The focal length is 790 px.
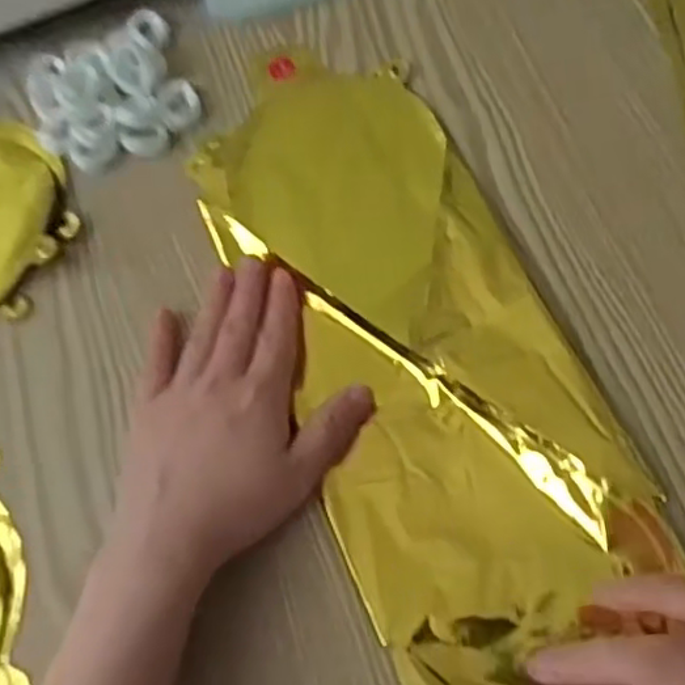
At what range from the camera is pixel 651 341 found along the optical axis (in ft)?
1.21

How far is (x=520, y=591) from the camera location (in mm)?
337

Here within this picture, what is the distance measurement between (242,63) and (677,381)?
11.94 inches

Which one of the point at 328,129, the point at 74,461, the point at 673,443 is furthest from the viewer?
the point at 328,129

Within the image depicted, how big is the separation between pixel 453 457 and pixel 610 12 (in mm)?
278

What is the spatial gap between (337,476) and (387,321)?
0.258ft

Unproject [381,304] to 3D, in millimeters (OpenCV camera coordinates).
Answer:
(22, -19, 397)

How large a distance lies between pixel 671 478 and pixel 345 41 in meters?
0.31

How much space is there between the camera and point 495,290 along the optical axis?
38.8cm

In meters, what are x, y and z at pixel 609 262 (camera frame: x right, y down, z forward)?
(0.139, -0.041, 0.389)

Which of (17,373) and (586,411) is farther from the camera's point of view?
(17,373)

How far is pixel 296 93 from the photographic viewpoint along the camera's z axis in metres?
0.46

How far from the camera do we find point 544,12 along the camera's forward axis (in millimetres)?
447

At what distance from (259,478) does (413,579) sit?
0.263ft

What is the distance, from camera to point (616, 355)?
0.37 meters

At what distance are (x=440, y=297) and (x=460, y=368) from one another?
0.127 ft

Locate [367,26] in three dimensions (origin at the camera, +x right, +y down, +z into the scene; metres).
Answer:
(0.018, -0.188, 0.467)

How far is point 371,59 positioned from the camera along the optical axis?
1.501 feet

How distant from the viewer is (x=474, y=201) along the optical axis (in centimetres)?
40.7

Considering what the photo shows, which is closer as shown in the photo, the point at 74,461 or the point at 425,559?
the point at 425,559

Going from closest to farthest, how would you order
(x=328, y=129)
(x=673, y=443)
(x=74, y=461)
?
(x=673, y=443) < (x=74, y=461) < (x=328, y=129)

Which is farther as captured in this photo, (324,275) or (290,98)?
(290,98)

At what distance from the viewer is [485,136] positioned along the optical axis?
1.403 ft
